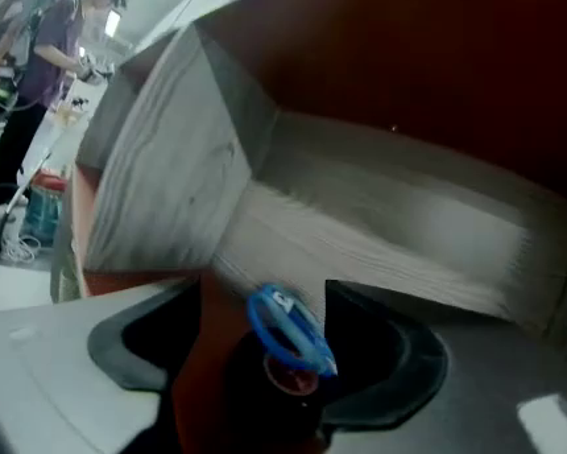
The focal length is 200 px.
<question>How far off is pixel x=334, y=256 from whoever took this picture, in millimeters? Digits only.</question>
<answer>164</answer>
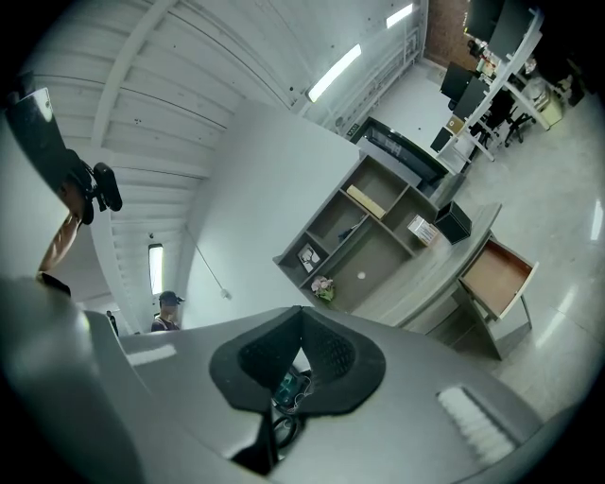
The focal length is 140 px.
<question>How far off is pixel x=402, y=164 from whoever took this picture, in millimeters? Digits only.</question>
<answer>3115</answer>
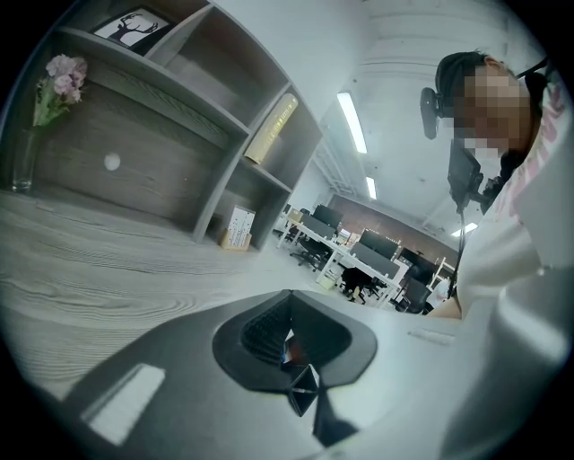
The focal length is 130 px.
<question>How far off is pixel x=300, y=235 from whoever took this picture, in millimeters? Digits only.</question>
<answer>3607</answer>
